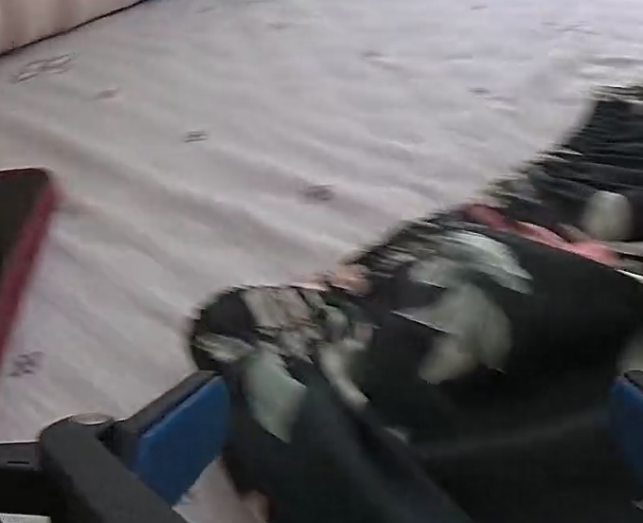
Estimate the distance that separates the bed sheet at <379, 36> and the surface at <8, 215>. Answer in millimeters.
Roughly 296 mm.
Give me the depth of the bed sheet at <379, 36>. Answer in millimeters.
Roughly 488 mm.
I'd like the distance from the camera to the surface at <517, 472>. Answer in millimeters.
Looks like 185 mm.
